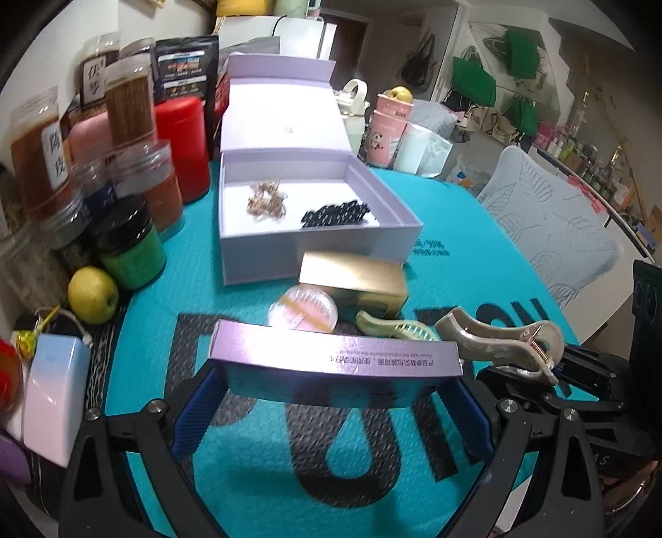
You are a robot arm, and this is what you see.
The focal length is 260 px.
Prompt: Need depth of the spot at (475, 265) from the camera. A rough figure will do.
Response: 35 cm

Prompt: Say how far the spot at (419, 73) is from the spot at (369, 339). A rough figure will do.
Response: 250 cm

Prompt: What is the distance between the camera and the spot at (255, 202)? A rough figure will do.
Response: 31 cm

